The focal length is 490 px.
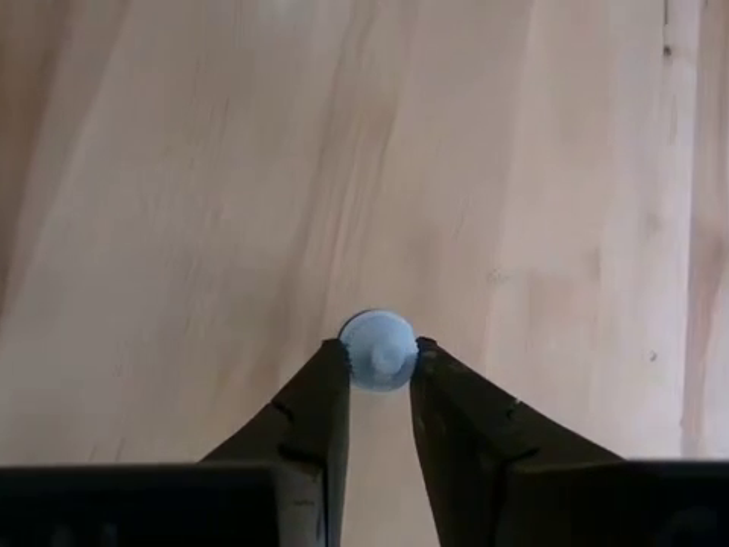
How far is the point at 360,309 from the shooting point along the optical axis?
151 mm

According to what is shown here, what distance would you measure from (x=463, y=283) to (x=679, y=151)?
0.125m

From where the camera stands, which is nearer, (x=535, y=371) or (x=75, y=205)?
(x=75, y=205)

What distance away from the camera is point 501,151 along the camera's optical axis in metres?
0.182

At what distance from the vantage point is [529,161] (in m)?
0.186

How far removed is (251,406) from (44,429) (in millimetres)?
51

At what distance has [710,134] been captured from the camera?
22.5 centimetres

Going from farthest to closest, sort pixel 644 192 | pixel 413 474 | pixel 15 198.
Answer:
pixel 644 192
pixel 413 474
pixel 15 198

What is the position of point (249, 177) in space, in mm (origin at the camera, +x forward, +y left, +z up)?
(146, 35, 29)

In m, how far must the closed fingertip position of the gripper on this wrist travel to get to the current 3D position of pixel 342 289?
0.045

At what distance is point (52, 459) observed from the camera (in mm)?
115

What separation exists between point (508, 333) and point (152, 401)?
11.3cm

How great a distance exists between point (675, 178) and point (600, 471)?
0.689ft

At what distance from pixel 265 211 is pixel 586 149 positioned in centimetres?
13.1

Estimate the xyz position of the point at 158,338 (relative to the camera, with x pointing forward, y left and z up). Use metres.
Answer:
(0.129, 0.055, -0.017)

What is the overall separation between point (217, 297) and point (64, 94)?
7.0 centimetres

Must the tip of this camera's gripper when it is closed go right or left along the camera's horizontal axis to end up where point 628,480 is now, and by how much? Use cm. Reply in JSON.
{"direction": "right", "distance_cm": 1.6}

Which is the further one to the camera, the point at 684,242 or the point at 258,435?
the point at 684,242

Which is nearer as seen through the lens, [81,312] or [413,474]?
[81,312]

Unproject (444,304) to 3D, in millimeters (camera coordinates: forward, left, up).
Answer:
(162, -26, -10)

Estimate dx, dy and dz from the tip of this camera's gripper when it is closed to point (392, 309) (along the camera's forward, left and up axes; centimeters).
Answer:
(4.6, -0.5, 0.8)

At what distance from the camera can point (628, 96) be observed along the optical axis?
0.210 meters

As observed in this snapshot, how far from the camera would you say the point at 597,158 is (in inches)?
7.80

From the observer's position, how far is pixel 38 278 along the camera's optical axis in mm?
120

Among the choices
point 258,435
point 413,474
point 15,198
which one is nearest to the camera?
point 258,435

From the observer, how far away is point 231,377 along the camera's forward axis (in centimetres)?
13.4

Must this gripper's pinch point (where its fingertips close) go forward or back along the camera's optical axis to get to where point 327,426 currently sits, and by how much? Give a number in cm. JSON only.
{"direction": "back", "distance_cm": 4.3}
